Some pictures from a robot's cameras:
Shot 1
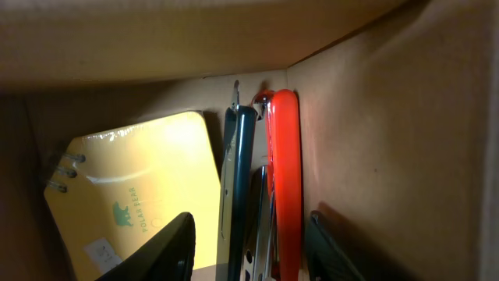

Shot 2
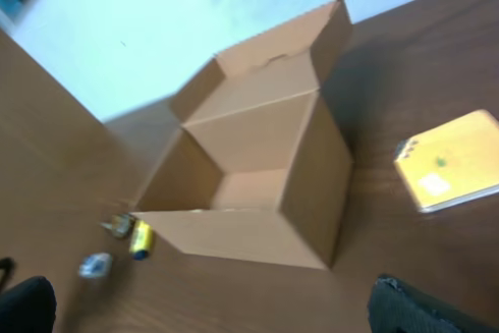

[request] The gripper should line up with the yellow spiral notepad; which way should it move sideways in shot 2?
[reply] Right
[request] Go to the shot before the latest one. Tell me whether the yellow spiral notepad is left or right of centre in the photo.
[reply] Left
